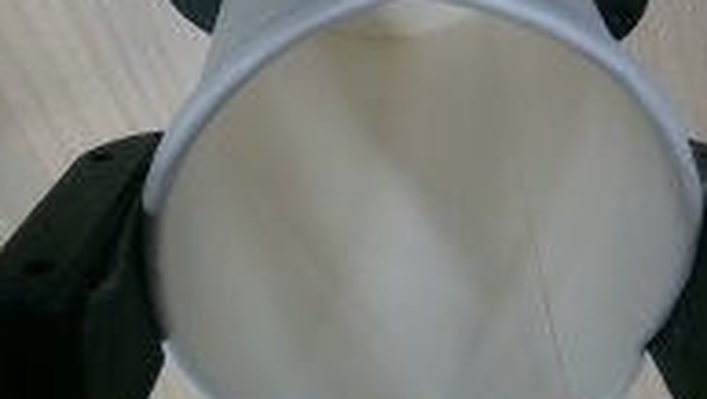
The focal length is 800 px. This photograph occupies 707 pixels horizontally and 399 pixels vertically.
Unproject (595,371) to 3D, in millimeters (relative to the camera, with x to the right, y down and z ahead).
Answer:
(25, 18, 87)

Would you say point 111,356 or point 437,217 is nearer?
point 111,356

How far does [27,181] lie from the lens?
0.23 meters

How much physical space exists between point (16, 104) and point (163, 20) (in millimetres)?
53

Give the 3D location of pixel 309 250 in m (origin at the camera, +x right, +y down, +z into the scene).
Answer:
(-0.005, 0.006, 0.098)

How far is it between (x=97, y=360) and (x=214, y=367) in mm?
18

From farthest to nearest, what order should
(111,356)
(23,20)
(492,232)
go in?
(23,20) → (492,232) → (111,356)

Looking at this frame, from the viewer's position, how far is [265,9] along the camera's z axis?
0.07 m

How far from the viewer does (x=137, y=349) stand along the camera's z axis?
0.257ft

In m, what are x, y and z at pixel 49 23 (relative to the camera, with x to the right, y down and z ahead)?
(-0.083, -0.048, 0.211)

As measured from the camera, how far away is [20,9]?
21.0 cm

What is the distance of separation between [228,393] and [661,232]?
47 millimetres

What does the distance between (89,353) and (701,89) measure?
0.18m

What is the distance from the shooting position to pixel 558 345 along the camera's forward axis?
89mm

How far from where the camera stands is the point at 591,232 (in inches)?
3.49

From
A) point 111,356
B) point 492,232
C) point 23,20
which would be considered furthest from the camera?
point 23,20

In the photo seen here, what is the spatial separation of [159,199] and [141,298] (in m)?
0.01

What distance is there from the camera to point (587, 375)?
0.09 meters

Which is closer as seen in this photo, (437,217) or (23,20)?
(437,217)

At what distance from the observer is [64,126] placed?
224mm

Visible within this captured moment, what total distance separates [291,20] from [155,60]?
0.16m

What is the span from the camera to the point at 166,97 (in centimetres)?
21.6

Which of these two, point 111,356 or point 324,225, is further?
point 324,225
